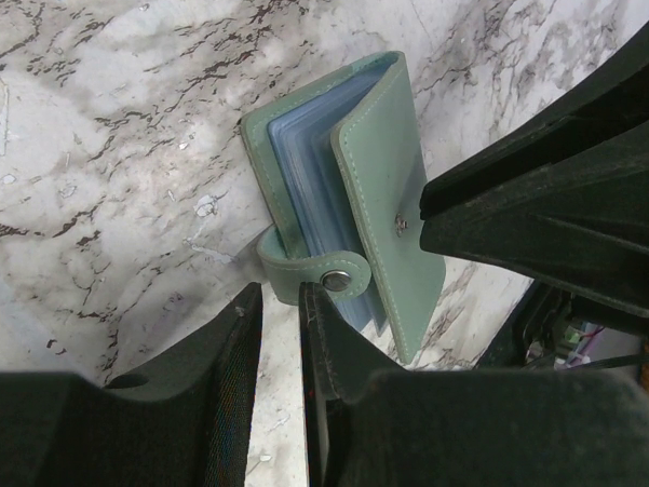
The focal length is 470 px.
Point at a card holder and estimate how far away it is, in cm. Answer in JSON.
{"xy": [348, 184], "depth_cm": 14.9}
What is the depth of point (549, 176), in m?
0.137
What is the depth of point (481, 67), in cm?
25.6
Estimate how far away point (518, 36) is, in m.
0.279
